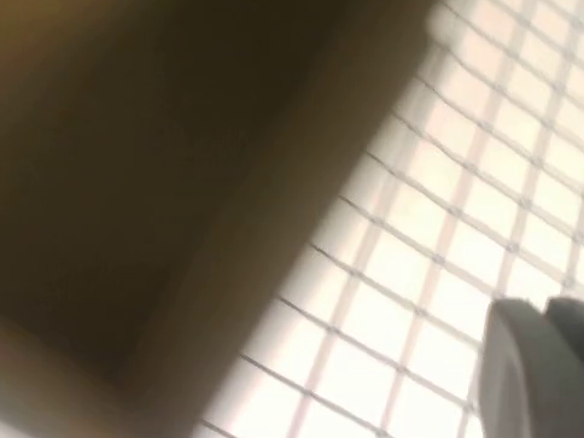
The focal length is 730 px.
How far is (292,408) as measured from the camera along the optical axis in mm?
388

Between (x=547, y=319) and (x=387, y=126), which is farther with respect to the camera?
(x=387, y=126)

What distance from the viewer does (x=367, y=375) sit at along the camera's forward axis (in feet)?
1.36

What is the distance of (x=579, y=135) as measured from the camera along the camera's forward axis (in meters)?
0.56

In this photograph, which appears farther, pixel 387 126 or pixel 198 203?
pixel 387 126

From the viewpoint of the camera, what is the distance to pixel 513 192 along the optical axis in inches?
20.20

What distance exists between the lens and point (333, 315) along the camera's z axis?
1.375 ft

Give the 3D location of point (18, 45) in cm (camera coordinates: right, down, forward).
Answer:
(-14.9, -9.5, 39.4)

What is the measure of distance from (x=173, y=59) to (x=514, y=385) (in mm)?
366

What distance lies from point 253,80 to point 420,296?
6.62 inches

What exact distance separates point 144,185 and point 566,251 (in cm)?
29.7

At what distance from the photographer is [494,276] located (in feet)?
1.57

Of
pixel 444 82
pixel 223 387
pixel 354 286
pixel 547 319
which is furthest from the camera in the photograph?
pixel 444 82

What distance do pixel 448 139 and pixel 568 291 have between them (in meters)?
0.13

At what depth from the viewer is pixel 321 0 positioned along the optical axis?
50.0 centimetres

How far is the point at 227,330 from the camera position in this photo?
15.31 inches

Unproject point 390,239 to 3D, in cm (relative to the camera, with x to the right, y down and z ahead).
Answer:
(6.1, 1.3, 45.5)

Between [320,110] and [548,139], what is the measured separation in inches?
7.41

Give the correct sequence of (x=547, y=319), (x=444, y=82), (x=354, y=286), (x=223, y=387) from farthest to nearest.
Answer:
(x=444, y=82), (x=354, y=286), (x=223, y=387), (x=547, y=319)

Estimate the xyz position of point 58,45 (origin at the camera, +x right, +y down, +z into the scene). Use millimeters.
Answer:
(-131, -97, 404)

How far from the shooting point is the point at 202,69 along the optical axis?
439 mm

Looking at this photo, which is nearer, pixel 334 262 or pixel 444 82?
pixel 334 262

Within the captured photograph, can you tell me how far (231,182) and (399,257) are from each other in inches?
4.56
